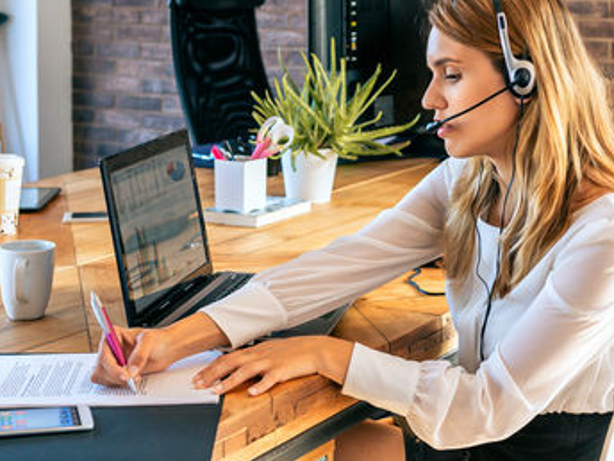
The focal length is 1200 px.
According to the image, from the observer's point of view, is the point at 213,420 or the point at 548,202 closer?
the point at 213,420

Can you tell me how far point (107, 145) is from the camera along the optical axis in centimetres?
486

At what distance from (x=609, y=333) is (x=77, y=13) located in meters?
3.68

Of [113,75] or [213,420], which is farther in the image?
[113,75]

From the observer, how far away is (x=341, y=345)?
1.51 m

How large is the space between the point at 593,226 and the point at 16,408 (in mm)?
735

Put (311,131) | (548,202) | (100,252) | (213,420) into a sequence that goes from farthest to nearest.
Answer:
(311,131) → (100,252) → (548,202) → (213,420)

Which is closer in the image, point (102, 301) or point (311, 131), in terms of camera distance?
point (102, 301)

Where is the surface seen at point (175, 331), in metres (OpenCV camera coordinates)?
(-0.17, 0.13, 1.54)

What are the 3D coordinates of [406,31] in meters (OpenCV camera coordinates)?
(0.26, -0.52, 3.15)

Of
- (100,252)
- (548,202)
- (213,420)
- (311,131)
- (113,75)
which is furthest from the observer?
(113,75)

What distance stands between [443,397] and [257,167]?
1052mm

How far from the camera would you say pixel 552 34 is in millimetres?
1617

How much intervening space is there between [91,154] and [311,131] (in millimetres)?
2461

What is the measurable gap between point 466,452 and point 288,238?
67cm

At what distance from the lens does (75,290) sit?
6.32 ft

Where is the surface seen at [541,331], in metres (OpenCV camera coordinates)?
(0.28, 0.12, 1.45)

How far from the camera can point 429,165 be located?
3.23 metres

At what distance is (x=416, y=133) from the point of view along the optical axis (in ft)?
10.8

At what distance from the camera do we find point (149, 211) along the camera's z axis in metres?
1.69

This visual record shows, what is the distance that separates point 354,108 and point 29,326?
111 cm

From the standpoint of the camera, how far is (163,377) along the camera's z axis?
4.84ft

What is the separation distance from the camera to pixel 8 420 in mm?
1285
